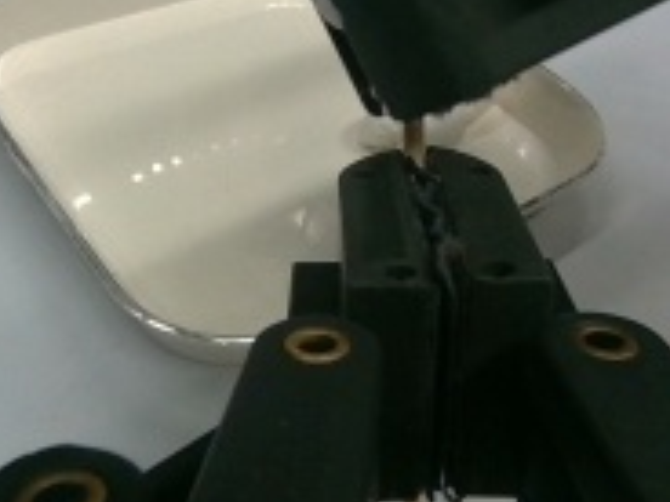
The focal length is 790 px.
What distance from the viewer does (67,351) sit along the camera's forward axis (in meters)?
0.18

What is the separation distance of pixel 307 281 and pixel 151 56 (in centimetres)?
17.9

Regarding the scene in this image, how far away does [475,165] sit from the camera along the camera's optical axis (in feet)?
0.34

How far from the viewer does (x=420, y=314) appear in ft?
0.26

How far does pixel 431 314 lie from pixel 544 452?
0.054 feet

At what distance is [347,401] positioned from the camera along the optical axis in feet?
0.22

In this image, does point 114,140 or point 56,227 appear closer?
point 56,227

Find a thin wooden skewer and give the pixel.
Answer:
[409,136]

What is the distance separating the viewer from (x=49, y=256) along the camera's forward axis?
19.4 cm

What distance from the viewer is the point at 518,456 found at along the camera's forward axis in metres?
0.08

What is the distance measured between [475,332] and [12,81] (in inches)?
7.74

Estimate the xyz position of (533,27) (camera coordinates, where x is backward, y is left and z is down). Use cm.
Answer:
(-8.6, -2.2, -2.5)

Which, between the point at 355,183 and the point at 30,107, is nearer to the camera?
the point at 355,183

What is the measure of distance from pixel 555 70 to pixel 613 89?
0.02 m

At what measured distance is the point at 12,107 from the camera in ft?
0.73

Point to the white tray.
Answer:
[114,100]

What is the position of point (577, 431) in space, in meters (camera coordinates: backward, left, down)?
(-0.065, -0.020, 0.015)

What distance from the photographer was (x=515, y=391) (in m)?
0.08

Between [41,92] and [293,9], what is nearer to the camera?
[41,92]
